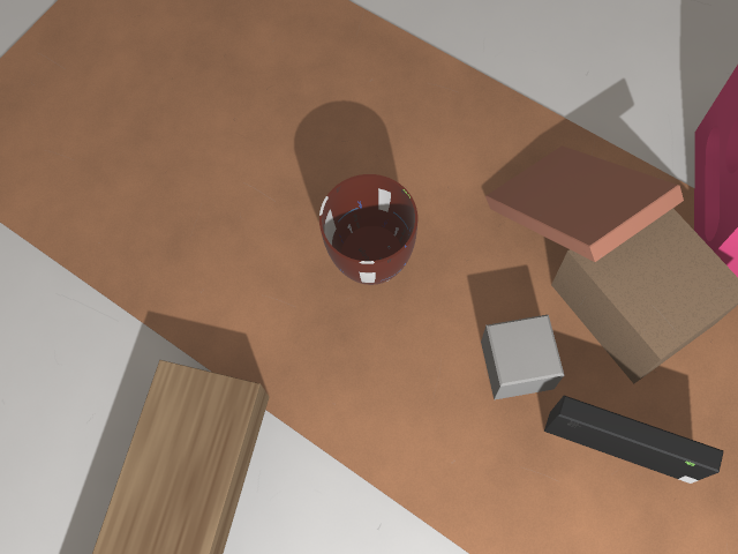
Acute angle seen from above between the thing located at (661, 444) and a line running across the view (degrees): 21
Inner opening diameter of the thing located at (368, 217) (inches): 1.7
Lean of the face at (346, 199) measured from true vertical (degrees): 4
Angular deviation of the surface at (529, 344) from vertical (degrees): 90
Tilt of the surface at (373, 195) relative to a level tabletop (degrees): 85
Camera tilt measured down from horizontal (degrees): 69
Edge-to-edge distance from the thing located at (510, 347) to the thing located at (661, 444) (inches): 0.4
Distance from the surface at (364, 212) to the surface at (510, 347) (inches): 4.2
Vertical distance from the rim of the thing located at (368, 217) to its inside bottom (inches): 1.7
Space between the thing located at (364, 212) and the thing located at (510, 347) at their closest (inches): 2.0
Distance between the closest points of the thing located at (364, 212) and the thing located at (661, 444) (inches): 3.8
